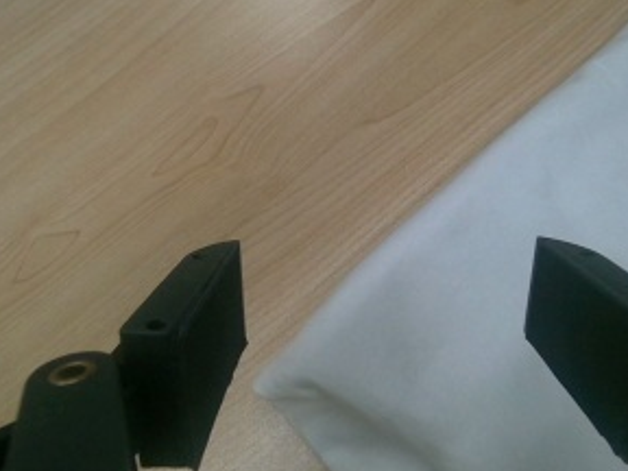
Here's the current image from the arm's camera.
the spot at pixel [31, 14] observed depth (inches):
10.5
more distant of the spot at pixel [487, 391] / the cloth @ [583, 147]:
cloth @ [583, 147]
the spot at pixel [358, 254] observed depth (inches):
6.7
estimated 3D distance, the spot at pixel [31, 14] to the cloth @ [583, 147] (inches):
11.2
